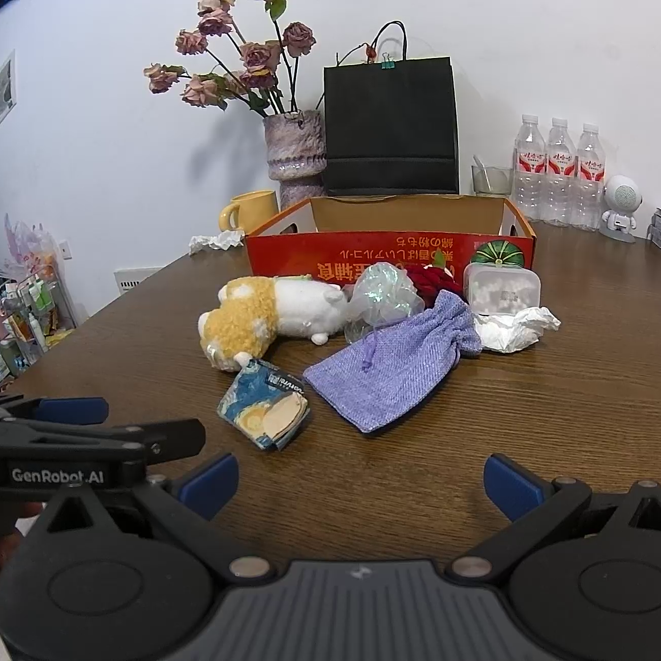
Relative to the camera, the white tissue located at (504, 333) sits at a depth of 29.5 centimeters.
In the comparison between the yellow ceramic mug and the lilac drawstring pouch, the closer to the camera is the lilac drawstring pouch.
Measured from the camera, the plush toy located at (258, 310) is 30.3 centimeters away.
